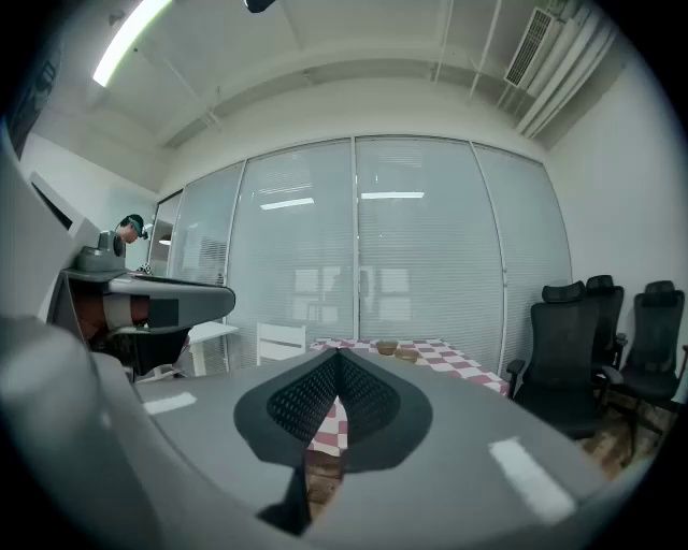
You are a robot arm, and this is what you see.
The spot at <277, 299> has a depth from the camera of 42.8 inches.
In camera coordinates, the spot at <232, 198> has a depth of 48.8 inches.
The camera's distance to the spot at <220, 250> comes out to 47.0 inches.
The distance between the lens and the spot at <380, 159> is 43.1 inches.
